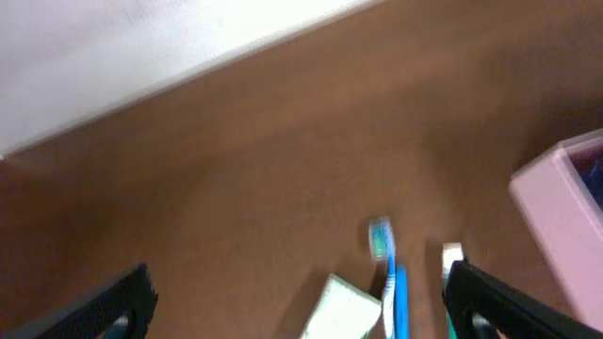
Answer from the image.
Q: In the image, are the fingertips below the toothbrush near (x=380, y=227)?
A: Yes.
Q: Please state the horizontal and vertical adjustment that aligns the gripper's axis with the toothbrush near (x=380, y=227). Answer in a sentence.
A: It's 8.3 centimetres to the right and 12.7 centimetres down in the gripper's frame.
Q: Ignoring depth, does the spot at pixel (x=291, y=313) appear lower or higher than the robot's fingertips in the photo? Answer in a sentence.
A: In the photo, the spot at pixel (x=291, y=313) appears lower than the robot's fingertips.
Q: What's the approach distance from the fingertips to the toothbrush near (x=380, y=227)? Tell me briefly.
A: 19.6 centimetres from the fingertips.
